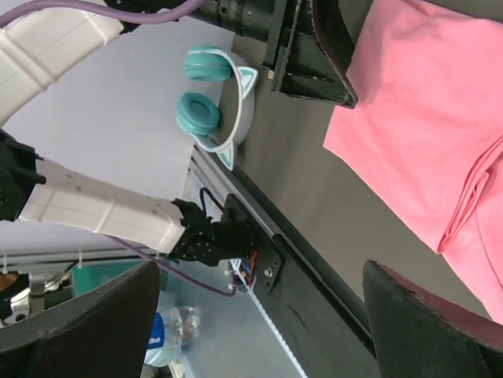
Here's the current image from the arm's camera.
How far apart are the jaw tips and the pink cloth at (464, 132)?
around 26 cm
